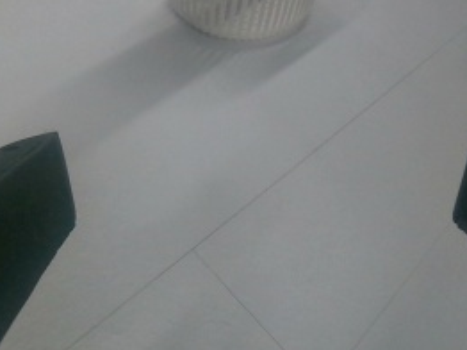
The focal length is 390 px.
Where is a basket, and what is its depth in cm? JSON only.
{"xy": [239, 2], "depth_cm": 26.5}
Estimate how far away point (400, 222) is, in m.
0.238
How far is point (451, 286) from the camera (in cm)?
22.0
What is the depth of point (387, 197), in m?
0.246
